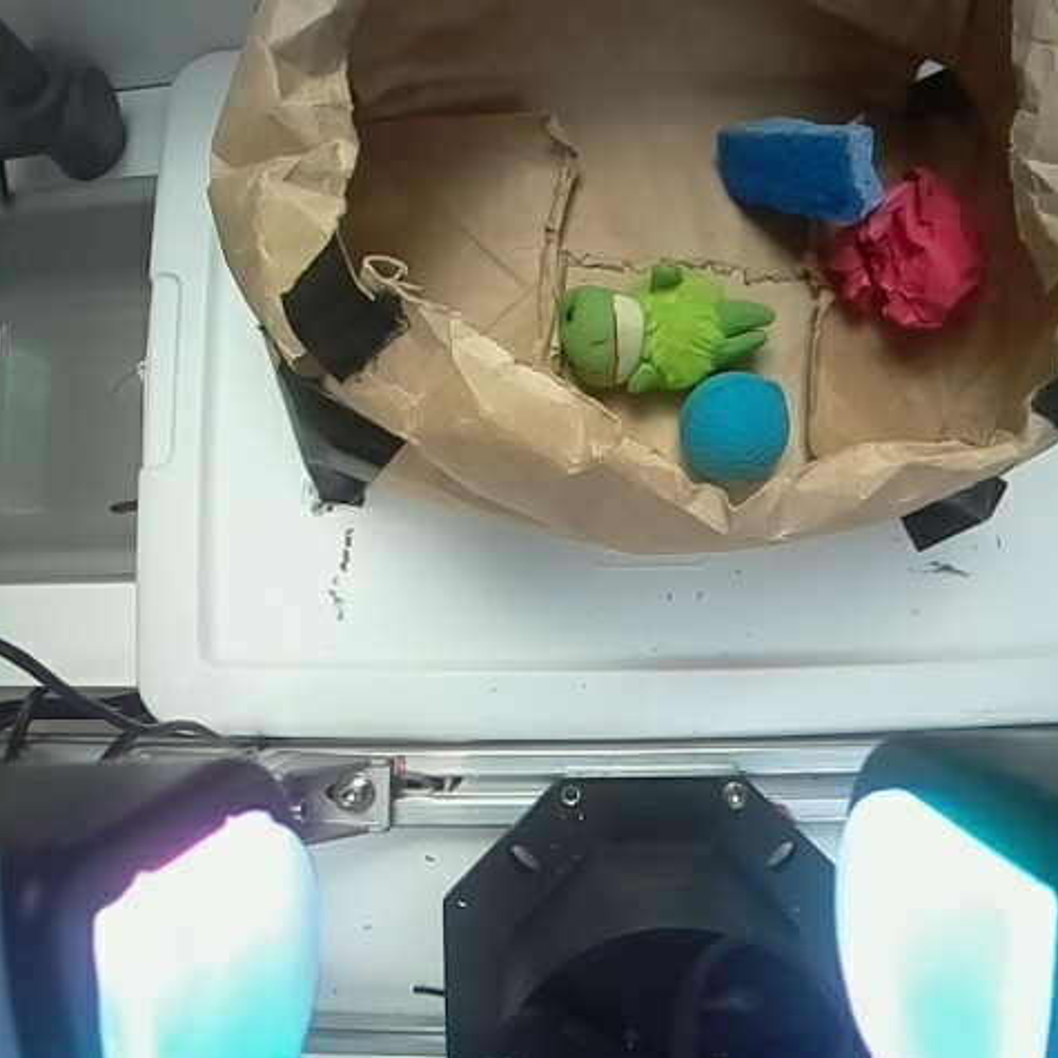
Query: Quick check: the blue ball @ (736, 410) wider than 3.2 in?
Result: no
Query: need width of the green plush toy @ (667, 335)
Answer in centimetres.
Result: Looks like 4.5 cm.
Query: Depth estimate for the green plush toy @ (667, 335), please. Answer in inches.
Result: 10.6 in or so.
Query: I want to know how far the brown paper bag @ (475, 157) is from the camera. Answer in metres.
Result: Looks like 0.302 m.
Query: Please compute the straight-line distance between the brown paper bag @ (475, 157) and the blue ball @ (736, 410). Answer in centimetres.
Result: Approximately 15.4 cm.
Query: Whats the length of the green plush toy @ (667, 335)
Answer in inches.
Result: 2.9 in.
